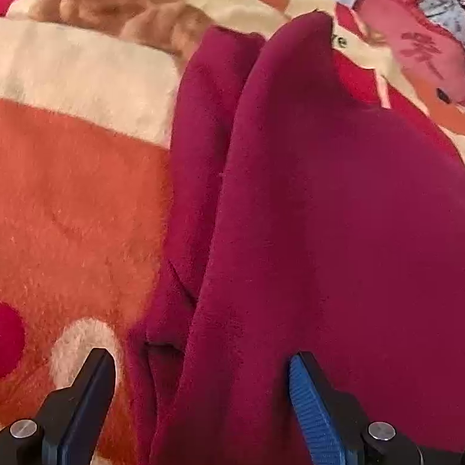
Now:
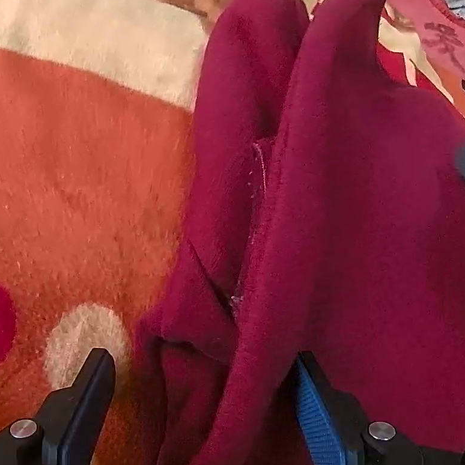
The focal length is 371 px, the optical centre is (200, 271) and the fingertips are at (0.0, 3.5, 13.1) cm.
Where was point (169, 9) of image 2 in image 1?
[148, 52]
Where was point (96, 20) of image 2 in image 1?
[82, 67]
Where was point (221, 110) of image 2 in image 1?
[192, 147]
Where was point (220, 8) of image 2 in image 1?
[194, 43]
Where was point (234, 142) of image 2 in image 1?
[203, 174]
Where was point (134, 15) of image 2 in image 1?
[116, 61]
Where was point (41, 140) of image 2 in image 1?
[39, 180]
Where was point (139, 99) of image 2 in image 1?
[122, 140]
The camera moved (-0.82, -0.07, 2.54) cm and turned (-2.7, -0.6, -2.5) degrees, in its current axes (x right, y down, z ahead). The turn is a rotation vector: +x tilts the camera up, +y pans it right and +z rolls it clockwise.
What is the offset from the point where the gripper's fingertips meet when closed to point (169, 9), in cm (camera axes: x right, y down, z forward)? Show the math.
Match in image 1: (148, 52)
Lens distortion: too large to triangulate
Depth by eye ≈ 16.6 cm
Right of the camera ≈ -1.7 cm
Down from the camera ≈ -14.3 cm
From the fingertips = (right, down, depth) - fingertips = (-1.7, -14.3, 16.6) - (0.0, 3.5, 13.1) = (-1.7, -17.8, 3.5) cm
Between the fingers? no
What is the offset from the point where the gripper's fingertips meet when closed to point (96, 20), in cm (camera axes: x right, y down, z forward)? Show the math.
Match in image 1: (82, 67)
Lens distortion: too large to triangulate
Depth by eye ≈ 14.4 cm
Right of the camera ≈ -5.0 cm
Down from the camera ≈ -12.1 cm
From the fingertips = (right, down, depth) - fingertips = (-5.0, -12.1, 14.4) - (0.0, 3.5, 13.1) = (-5.0, -15.6, 1.3) cm
Between the fingers? no
